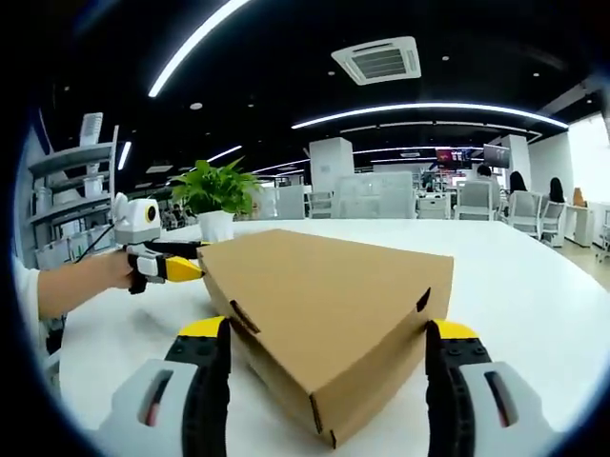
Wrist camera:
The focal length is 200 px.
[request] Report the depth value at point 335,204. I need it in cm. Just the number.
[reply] 115.3
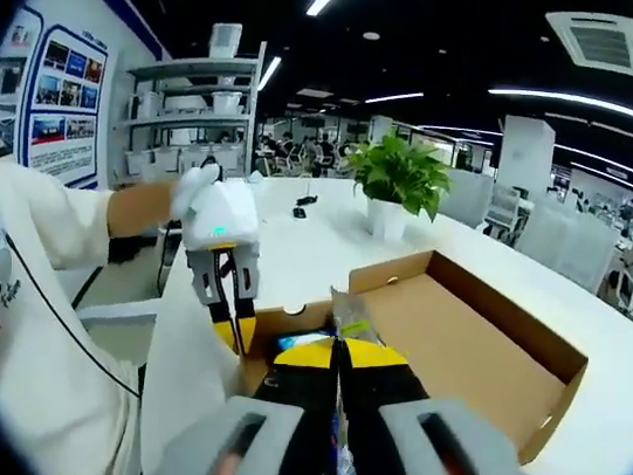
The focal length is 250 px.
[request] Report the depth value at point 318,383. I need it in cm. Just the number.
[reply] 7.2
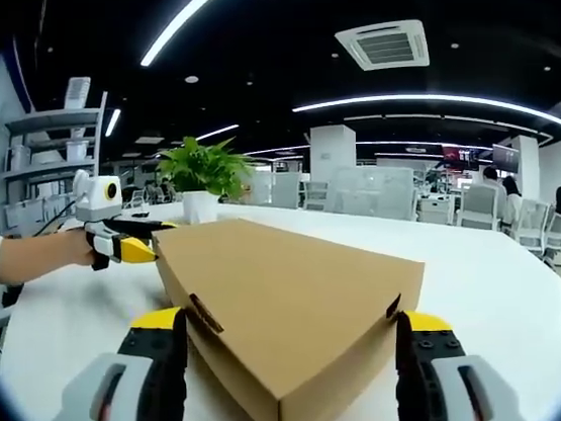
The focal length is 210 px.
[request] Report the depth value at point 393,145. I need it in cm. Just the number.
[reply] 511.2
